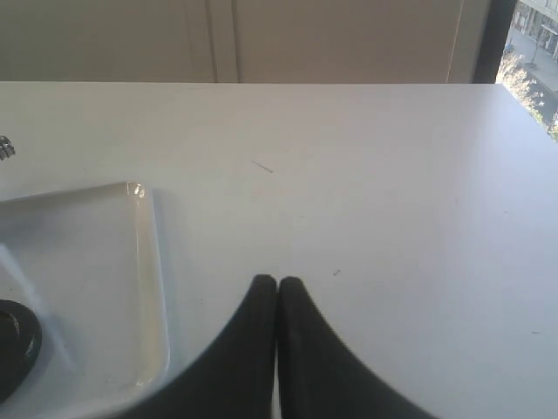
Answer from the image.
Prompt: How far back from the lens is the table located at (392, 175)?
a: 15 cm b: 25 cm c: 77 cm d: 44 cm
Response: d

Prompt: please estimate depth for the spot at pixel (145, 248)
a: 37 cm b: 20 cm
Response: a

Prompt: Estimate how far from the lens the spot at pixel (252, 319) is.
a: 16 cm b: 9 cm c: 28 cm d: 5 cm
Response: b

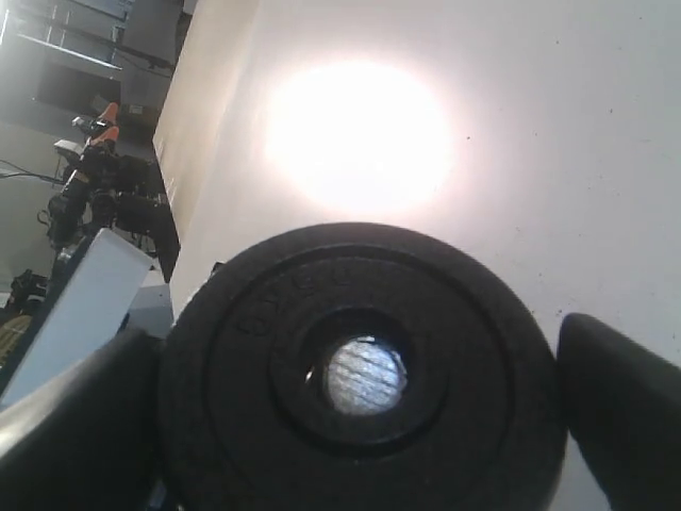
Prompt: How far back from the lens is the plate located at (447, 320)?
a: 44 cm b: 22 cm c: 11 cm
Response: c

Prompt: please estimate depth for the spot at pixel (391, 179)
a: 37 cm b: 125 cm c: 68 cm d: 20 cm
Response: a

Prompt: Estimate how far from the lens the spot at pixel (322, 135) is.
a: 27 cm b: 50 cm
Response: b

